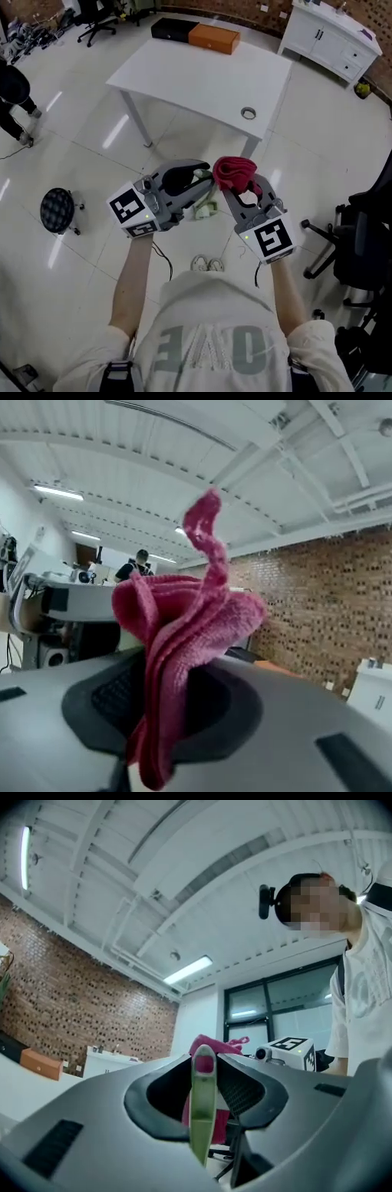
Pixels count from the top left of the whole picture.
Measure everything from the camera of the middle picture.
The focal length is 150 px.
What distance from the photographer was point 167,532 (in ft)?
14.174

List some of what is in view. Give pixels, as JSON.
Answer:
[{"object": "cloth", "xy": [180, 617]}]

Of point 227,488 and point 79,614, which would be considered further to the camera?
point 227,488

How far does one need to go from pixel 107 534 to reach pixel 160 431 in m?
5.216

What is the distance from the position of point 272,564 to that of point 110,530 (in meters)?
5.456

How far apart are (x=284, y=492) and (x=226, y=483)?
0.901 m

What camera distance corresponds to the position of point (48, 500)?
273.5 cm

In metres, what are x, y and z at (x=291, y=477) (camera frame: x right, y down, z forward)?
(1.118, -1.220, 1.288)

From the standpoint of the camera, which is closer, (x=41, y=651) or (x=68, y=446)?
(x=41, y=651)

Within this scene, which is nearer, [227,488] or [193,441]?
[193,441]

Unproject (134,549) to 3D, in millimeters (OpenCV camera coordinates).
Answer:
(-2533, -1910, 5829)

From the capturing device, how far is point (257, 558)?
3.289 meters

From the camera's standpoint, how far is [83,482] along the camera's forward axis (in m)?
2.080

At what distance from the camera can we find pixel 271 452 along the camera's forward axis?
1.283m

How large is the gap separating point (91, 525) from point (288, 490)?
20.206ft

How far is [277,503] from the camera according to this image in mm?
2184

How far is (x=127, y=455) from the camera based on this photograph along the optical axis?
4.682 ft

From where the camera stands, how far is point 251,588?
3.327 m
